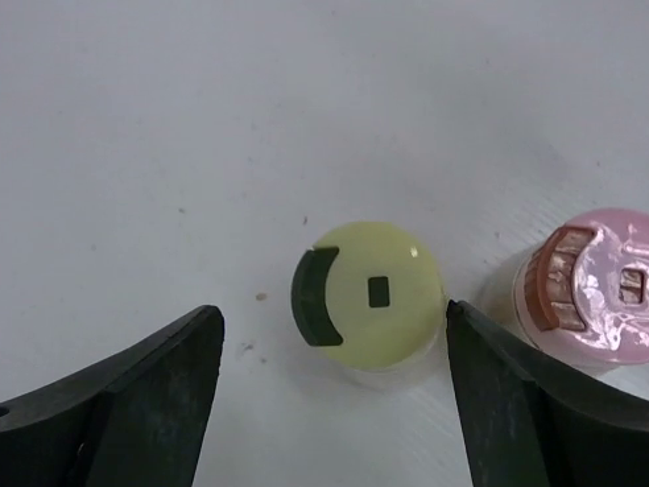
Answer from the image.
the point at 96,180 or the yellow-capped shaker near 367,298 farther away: the point at 96,180
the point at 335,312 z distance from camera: 160 mm
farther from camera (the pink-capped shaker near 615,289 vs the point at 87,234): the point at 87,234
